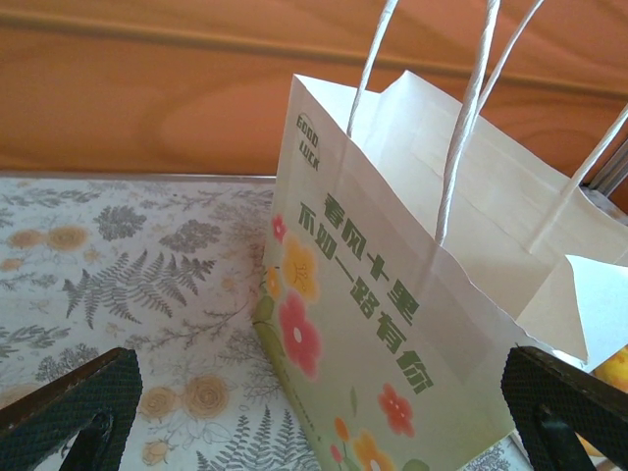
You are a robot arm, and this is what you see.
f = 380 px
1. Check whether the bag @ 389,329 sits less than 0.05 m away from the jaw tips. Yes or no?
No
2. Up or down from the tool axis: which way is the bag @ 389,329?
Down
